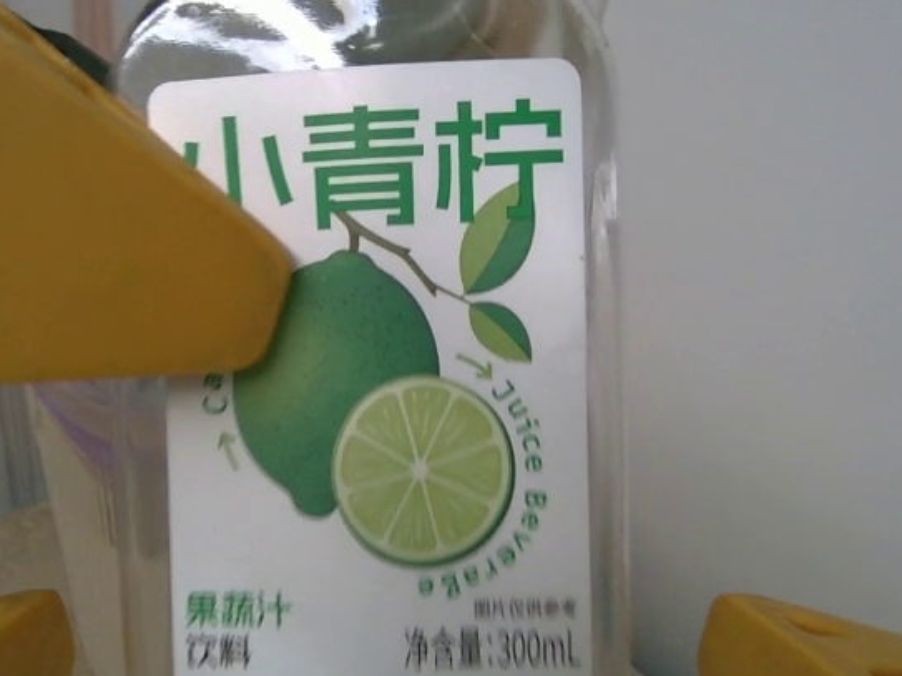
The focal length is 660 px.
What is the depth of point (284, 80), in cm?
7.8
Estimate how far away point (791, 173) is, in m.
0.50
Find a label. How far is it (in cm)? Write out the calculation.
Pixel: (381, 520)
Edge pixels: (167, 436), (586, 424)
Apparent span = sqrt((586 - 167)^2 + (436 - 424)^2) = 419 px
Actual span: about 5.2 cm
Depth = focal length * actual span / apparent span = 660 * 5.2 / 419 = 8.2 cm
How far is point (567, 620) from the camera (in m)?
0.08
